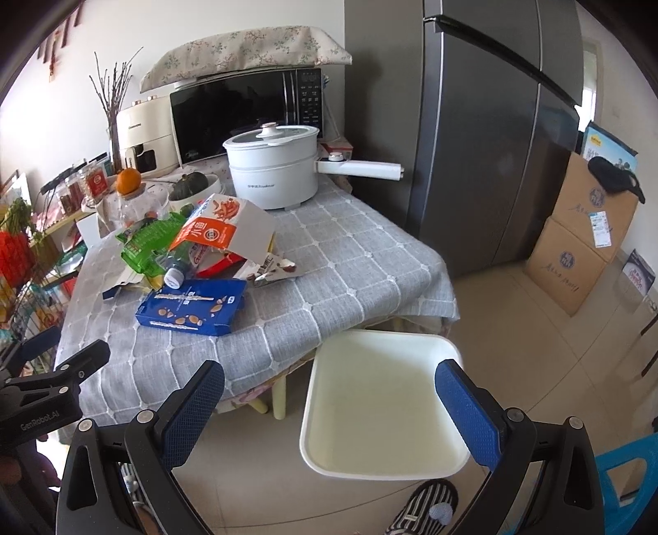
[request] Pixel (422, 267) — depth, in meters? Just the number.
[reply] 0.415
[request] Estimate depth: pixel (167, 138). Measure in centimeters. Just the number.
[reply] 59.9
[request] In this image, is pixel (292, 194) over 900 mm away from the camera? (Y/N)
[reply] N
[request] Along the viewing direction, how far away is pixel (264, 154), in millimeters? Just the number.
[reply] 465
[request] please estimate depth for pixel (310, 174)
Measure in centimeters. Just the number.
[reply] 56.1
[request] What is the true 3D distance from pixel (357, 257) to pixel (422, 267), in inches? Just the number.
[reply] 4.6
